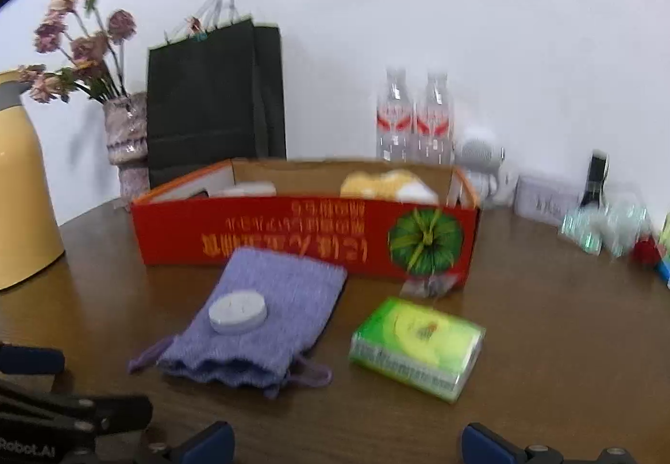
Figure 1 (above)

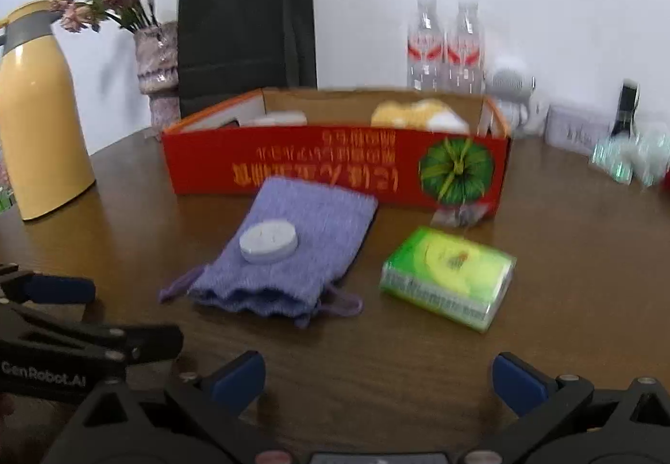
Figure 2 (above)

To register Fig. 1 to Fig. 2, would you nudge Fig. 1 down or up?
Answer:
up
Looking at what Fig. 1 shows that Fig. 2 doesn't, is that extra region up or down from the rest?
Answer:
up
